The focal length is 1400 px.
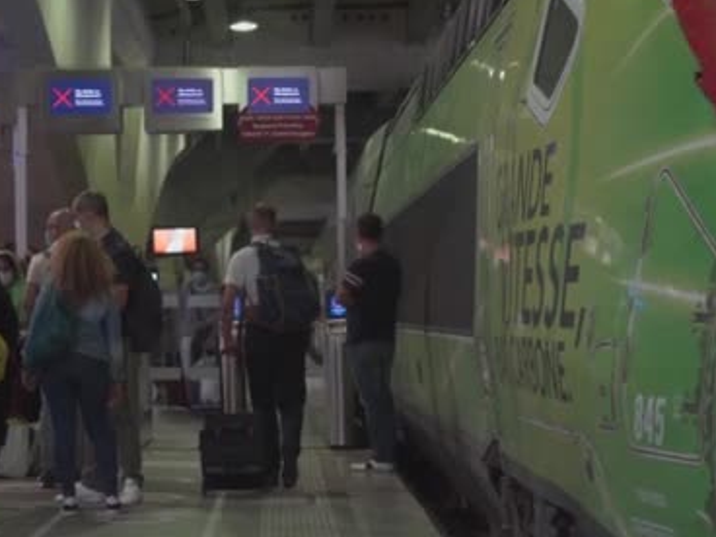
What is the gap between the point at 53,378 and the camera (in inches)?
289

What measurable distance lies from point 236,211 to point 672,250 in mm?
38222

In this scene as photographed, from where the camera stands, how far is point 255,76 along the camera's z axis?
47.9ft

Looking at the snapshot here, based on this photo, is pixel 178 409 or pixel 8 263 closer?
pixel 8 263

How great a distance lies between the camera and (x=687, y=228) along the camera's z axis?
9.92 feet

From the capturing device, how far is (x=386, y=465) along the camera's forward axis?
30.5 ft

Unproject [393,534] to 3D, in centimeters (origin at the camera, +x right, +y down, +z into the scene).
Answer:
(17, 129, 683)

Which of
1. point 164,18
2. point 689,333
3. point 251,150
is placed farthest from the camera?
point 251,150

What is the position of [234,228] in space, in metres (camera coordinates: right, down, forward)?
(-3.97, -1.28, 44.78)

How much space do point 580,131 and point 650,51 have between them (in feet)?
1.59

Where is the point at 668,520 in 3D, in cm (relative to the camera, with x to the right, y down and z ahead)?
(68, 56, 313)

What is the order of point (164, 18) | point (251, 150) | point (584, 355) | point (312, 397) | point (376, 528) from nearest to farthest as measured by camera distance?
1. point (584, 355)
2. point (376, 528)
3. point (312, 397)
4. point (164, 18)
5. point (251, 150)

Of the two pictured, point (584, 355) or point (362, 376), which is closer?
point (584, 355)

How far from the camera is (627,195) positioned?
3.35 meters

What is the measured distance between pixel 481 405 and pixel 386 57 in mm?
19546

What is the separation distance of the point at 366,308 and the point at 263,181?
32386mm

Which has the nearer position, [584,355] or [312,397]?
[584,355]

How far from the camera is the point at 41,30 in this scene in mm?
14961

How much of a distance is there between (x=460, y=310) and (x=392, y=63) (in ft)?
61.5

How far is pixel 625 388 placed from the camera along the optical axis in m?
3.29

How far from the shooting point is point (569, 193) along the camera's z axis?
3818mm

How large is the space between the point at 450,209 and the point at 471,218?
0.80 meters

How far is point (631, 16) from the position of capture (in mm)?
3454
